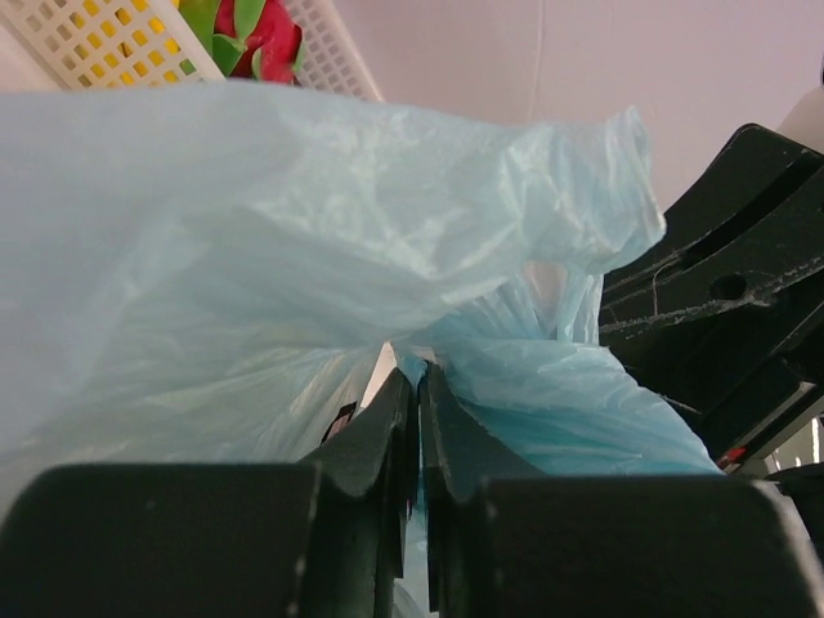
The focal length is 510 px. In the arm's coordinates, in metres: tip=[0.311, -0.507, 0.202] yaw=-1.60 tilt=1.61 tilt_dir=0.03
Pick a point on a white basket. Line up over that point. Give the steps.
White basket: at (93, 44)
Going straight down, the gripper lands at: (413, 374)
Gap right in the image ≈ -0.110 m
Gap up in the image ≈ 0.188 m
Image right, in the arm's axes = (cos(yaw), sin(yaw)) = (cos(-1.60), sin(-1.60)) = (-0.029, -1.000)
Image up, in the arm's axes = (-sin(yaw), cos(yaw)) = (1.000, -0.029)
Move = gap right × image right + gap up × image up = -0.110 × (-0.029, -1.000) + 0.188 × (1.000, -0.029) = (0.191, 0.105) m
New position = tip + move = (0.311, -0.507) + (0.191, 0.105) = (0.502, -0.402) m
Distance to move = √(0.191² + 0.105²) = 0.218 m
Lined up before the move (within 0.02 m)? 0.218 ≥ 0.02, so no
